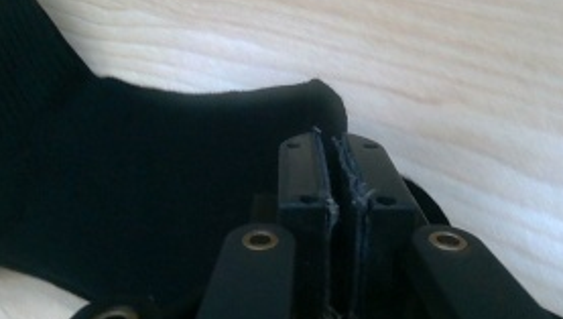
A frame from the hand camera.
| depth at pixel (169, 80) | 20 centimetres |
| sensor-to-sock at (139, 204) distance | 17 centimetres |
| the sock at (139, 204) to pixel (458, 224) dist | 12 centimetres |
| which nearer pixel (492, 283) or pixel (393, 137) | pixel (492, 283) |
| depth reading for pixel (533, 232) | 15 centimetres |
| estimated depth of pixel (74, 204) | 17 centimetres |
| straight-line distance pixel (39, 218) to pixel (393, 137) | 14 centimetres |
